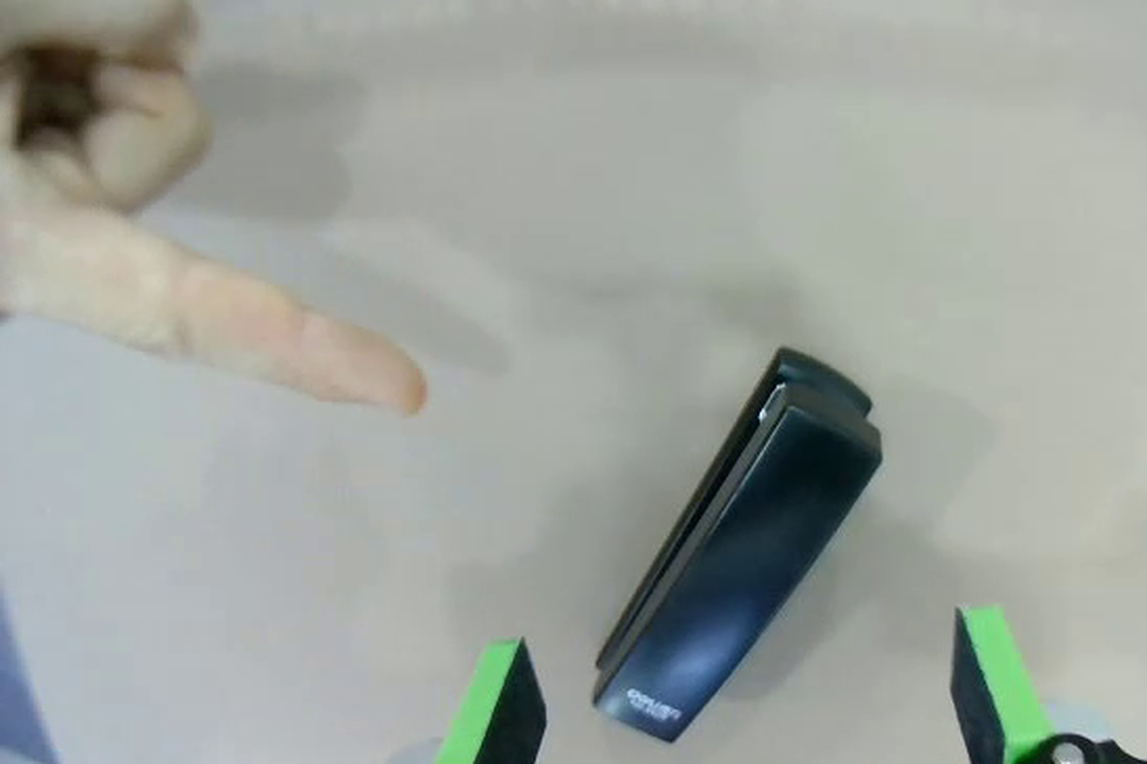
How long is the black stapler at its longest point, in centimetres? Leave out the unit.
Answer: 11.8
